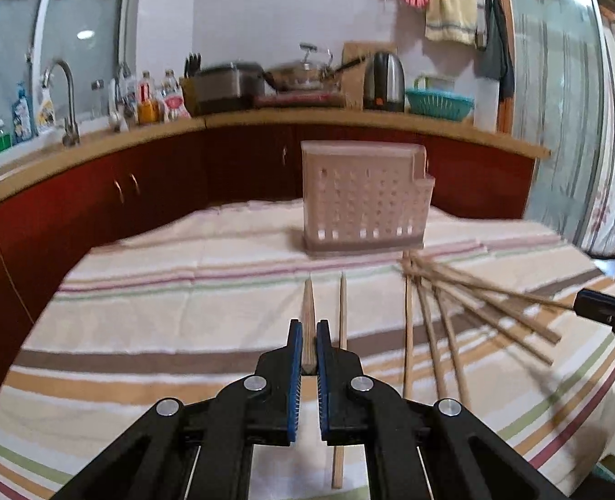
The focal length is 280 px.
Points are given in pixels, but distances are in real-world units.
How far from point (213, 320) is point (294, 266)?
0.435ft

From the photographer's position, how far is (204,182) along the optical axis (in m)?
0.980

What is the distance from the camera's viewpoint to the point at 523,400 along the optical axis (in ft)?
0.550

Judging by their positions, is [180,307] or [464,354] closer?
[464,354]

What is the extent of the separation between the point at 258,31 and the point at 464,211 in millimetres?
1360

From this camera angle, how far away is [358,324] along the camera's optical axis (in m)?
0.272

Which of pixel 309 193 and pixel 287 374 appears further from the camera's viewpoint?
pixel 309 193

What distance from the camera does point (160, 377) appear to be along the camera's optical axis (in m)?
0.206

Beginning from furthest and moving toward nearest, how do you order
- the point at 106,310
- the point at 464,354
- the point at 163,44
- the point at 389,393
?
the point at 163,44
the point at 106,310
the point at 464,354
the point at 389,393

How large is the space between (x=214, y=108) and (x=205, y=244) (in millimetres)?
837

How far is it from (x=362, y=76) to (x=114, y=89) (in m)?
1.141

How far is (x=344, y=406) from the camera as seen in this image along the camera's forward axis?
0.237 ft

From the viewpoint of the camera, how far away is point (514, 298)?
0.292 meters

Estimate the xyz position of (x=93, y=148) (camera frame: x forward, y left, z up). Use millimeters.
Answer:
(509, 527, 256)

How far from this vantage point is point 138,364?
0.215 m

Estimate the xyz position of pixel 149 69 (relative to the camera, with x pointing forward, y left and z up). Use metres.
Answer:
(1.096, 0.840, 0.972)

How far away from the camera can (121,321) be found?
263 millimetres

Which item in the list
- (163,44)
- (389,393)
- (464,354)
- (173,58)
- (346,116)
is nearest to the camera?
(389,393)

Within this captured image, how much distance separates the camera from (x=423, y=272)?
350 millimetres

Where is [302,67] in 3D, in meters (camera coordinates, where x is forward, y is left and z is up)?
(0.870, 0.019, 0.664)

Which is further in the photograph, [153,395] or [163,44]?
[163,44]

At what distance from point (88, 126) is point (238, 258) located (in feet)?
3.824

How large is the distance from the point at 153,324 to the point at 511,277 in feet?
1.554
